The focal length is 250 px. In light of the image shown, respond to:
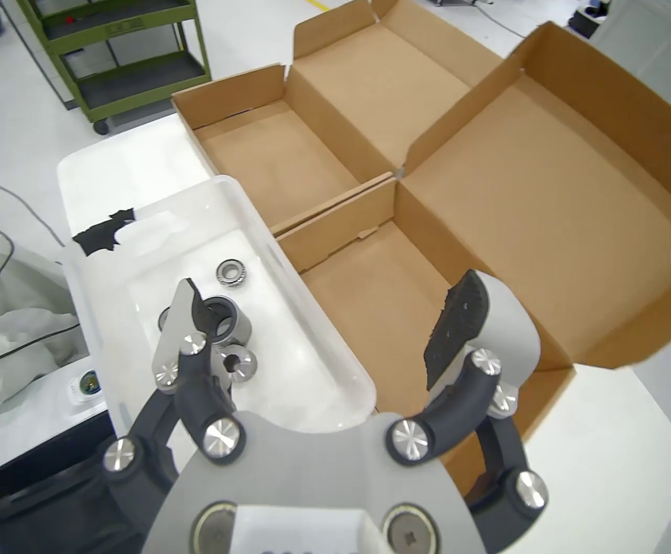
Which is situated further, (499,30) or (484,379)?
(499,30)

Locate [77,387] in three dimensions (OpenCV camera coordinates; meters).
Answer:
(-0.494, 0.239, 0.466)

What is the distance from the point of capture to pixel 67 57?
1092mm

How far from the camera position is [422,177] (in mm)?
334

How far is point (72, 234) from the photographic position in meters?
0.355

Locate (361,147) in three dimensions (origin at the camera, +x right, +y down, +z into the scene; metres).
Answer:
(0.054, -0.190, 0.393)

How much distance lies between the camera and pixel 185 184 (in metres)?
0.403

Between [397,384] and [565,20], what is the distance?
5.109m

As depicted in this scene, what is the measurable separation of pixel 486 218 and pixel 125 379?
47.4cm

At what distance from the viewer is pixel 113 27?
91.6cm

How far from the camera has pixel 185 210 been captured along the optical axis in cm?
30.0

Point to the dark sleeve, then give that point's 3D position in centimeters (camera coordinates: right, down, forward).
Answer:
[226,319], at (-11.0, 5.7, 27.2)

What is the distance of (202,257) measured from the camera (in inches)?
13.92

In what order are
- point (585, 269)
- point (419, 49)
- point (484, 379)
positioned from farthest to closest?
point (419, 49) > point (585, 269) > point (484, 379)

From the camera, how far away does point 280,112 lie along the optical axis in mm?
479

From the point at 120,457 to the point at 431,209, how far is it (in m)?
0.352

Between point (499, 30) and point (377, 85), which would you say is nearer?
point (377, 85)

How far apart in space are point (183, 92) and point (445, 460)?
24.89 inches
